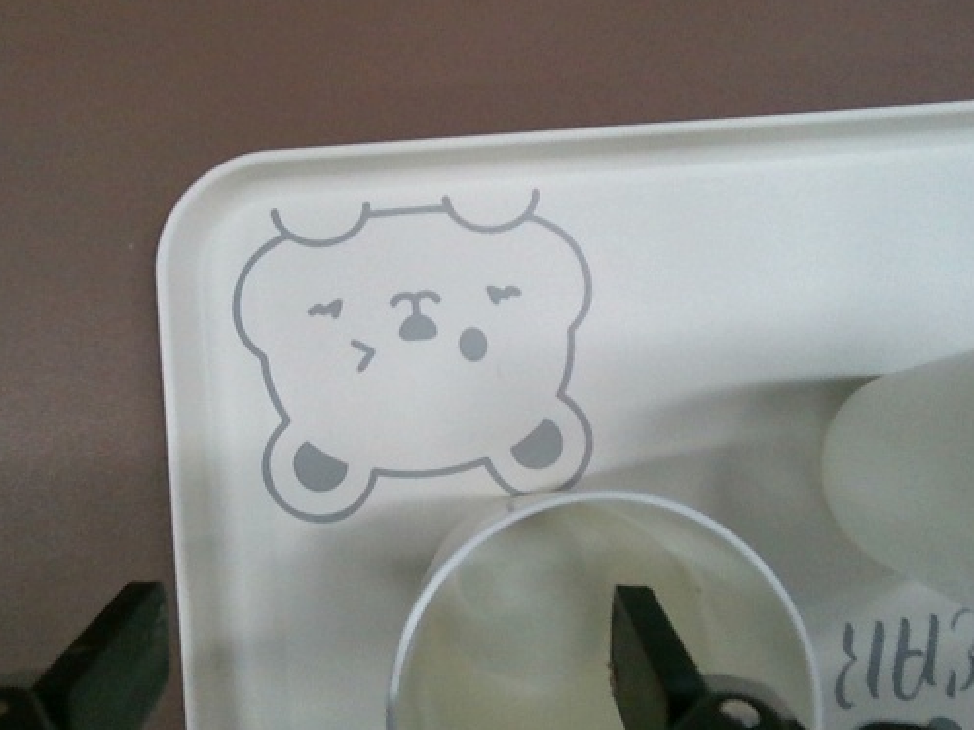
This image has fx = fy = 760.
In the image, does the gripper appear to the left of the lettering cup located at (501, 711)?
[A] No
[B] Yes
B
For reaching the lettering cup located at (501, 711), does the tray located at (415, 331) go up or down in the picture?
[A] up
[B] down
B
